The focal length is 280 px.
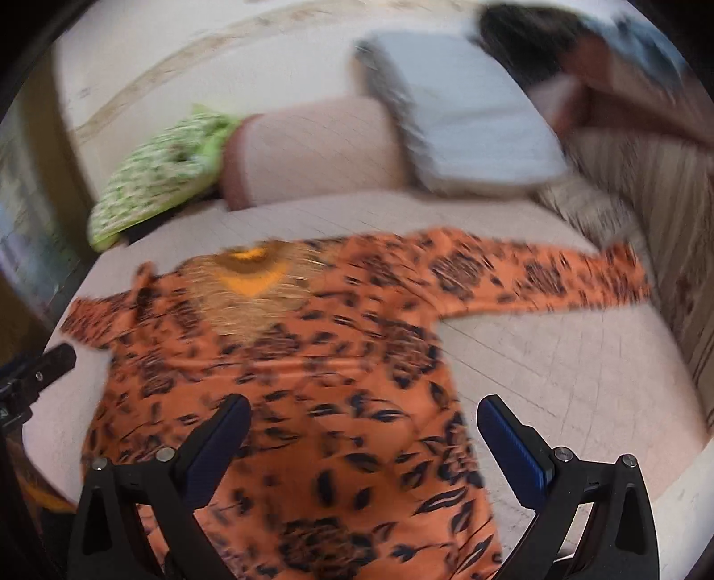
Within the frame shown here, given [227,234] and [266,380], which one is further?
[227,234]

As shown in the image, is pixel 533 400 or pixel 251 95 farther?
pixel 251 95

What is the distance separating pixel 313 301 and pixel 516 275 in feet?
0.912

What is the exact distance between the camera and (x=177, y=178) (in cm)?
49.1

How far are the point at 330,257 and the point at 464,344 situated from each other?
0.221 m

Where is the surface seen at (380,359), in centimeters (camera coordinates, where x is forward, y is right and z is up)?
(26.1, 1.9, -4.5)

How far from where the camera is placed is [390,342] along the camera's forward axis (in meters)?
0.274

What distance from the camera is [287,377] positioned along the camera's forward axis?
26.0 cm

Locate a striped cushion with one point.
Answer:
(660,178)

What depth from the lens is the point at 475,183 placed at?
47.6 cm

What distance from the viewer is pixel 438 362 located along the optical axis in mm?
257

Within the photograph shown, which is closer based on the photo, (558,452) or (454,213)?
(558,452)

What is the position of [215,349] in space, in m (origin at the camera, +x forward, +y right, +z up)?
(0.294, -0.174, -0.043)

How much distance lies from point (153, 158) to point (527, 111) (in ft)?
2.993

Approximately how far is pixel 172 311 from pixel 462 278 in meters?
0.414

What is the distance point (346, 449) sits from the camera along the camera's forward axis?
0.676 ft

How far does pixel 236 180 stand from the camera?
613 mm

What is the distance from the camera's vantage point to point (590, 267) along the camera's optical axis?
1.090 ft
